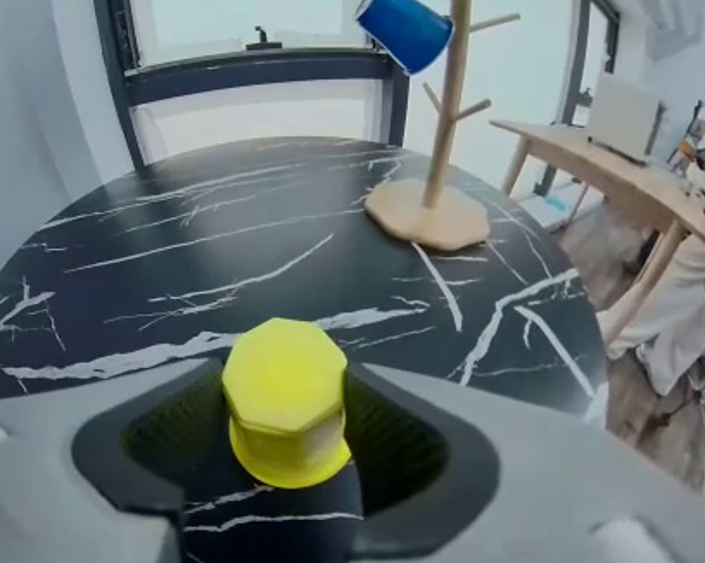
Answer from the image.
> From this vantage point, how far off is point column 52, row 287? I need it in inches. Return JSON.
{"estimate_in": 6.8}
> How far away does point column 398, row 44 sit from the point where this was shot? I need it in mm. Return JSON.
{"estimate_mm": 185}
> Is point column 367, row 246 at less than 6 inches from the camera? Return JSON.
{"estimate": false}
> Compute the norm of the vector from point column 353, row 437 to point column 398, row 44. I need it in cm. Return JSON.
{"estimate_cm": 29.2}
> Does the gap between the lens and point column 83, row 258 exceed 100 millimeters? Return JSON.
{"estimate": true}
